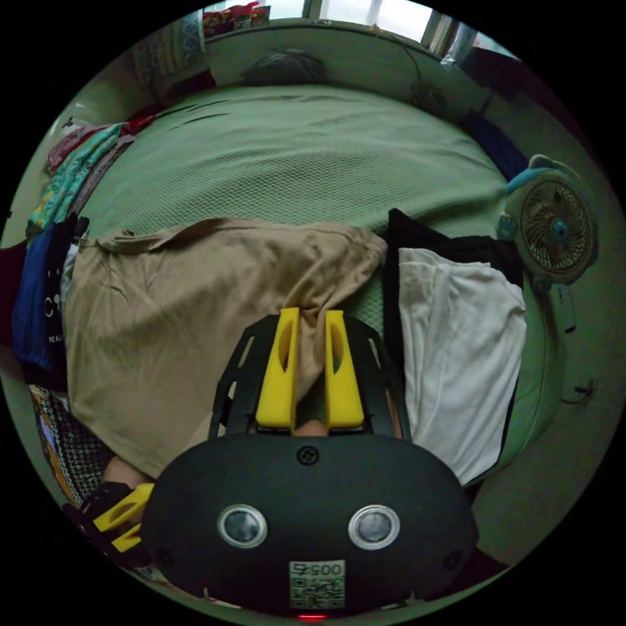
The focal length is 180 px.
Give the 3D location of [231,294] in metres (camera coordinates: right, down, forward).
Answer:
(-0.094, -0.026, 0.188)

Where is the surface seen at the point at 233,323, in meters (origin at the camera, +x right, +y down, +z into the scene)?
(-0.089, 0.006, 0.186)

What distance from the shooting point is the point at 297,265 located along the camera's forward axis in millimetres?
186

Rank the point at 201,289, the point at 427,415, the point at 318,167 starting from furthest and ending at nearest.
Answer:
the point at 318,167
the point at 201,289
the point at 427,415

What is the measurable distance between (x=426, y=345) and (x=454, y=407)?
0.090 meters

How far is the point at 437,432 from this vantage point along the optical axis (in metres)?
0.153

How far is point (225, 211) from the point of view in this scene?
0.740ft

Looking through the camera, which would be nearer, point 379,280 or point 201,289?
point 201,289

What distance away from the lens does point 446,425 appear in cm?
15.6

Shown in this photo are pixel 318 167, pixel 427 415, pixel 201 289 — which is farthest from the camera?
pixel 318 167

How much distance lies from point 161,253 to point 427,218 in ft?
1.309

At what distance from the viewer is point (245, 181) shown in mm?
235

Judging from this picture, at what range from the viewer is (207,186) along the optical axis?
9.00 inches

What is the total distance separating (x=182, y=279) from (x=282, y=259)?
13.0 centimetres

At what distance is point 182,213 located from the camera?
21.7cm

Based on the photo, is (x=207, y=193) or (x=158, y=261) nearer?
(x=158, y=261)

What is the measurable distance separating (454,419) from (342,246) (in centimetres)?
24.3

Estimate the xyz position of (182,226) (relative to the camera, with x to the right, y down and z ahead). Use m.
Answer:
(-0.201, -0.138, 0.212)

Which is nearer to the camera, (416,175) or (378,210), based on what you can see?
(378,210)

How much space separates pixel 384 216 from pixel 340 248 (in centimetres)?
9.3

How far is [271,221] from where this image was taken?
0.227 m

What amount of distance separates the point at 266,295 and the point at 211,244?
0.362 ft

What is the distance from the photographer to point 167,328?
18.0cm
